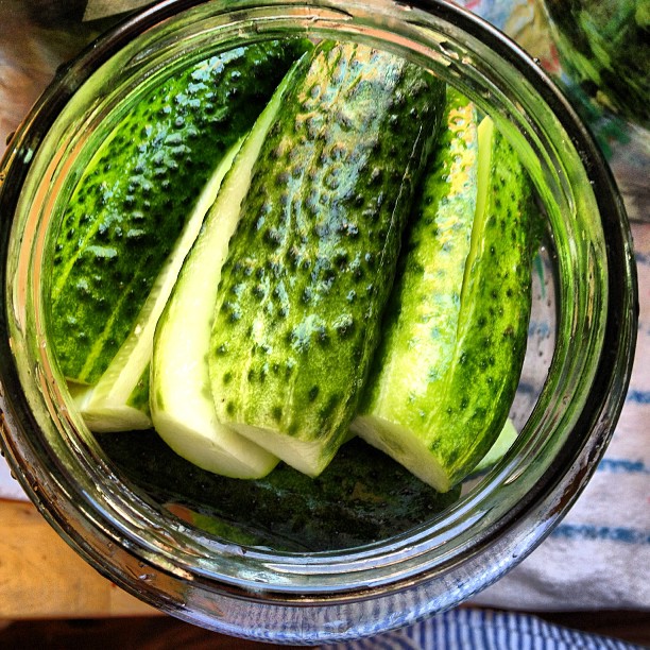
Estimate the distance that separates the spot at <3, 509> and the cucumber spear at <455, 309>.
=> A string stretched from the spot at <3, 509> to the cucumber spear at <455, 309> would measure 4.8 inches.
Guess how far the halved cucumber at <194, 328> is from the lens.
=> The camera depth at the halved cucumber at <194, 328> is 8.7 inches.
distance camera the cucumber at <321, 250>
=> The photo places the cucumber at <321, 250> at a depth of 8.4 inches.
